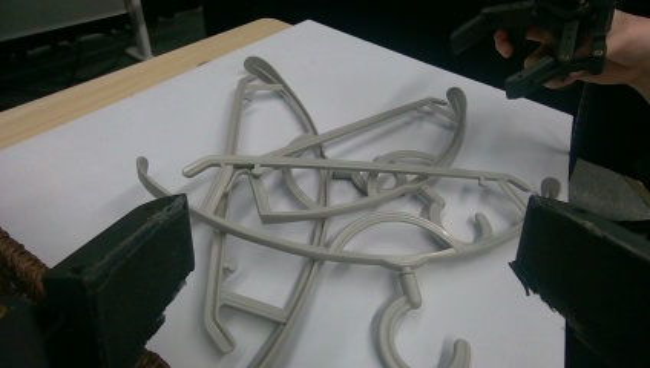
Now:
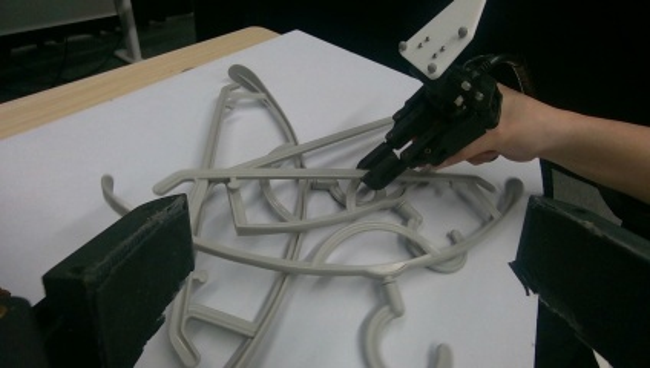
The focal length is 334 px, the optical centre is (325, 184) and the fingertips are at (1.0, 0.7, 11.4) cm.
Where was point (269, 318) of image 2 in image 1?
[299, 305]
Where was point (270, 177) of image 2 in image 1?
[292, 165]
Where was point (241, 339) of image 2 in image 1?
[273, 325]
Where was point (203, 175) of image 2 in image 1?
[228, 161]
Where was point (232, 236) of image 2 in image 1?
[258, 223]
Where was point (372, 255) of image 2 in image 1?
[392, 246]
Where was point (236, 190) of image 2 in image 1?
[259, 178]
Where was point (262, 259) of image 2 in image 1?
[290, 244]
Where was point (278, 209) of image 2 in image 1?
[299, 196]
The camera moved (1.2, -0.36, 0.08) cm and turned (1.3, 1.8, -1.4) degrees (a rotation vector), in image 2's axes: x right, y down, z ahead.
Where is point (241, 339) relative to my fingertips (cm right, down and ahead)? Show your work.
Match in image 1: (273, 325)
Lens distortion: small
Without the rotation = (273, 325) rotated by (-1.3, -1.8, 1.4) degrees = (258, 333)
Parallax in x = 258 − 241 = 17 px
Pixels from centre = 258 − 325 = -67 px
Depth = (focal length × move right − pixels from centre × move ahead) / parallax = (334 × 1.2 − (-67) × 0.08) / 17 = (400.8 − (-5.36)) / 17 = 406.16 / 17 = 23.9 cm
Right of the camera = (x − centre x) × depth / focal length = (241 − 325) × 23.9 / 334 = -6.0 cm
Down from the camera = (y − centre y) × depth / focal length = (339 − 184) × 23.9 / 334 = 11.1 cm
Offset = (right, down, depth) − fingertips = (-6.0, 11.1, 23.9) − (1.0, 0.7, 11.4) = (-7.0, 10.4, 12.5) cm
Is that point where the fingertips would close? no
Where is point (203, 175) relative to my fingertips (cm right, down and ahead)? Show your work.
Match in image 1: (228, 161)
Lens distortion: small
Without the rotation = (228, 161) rotated by (-1.3, -1.8, 1.4) degrees = (217, 166)
Parallax in x = 217 − 203 = 14 px
Pixels from centre = 217 − 325 = -108 px
Depth = (focal length × move right − pixels from centre × move ahead) / parallax = (334 × 1.2 − (-108) × 0.08) / 14 = (400.8 − (-8.64)) / 14 = 409.44 / 14 = 29.2 cm
Right of the camera = (x − centre x) × depth / focal length = (203 − 325) × 29.2 / 334 = -10.7 cm
Down from the camera = (y − centre y) × depth / focal length = (175 − 184) × 29.2 / 334 = -0.8 cm
Offset = (right, down, depth) − fingertips = (-10.7, -0.8, 29.2) − (1.0, 0.7, 11.4) = (-11.7, -1.5, 17.8) cm
Is that point where the fingertips would close? no
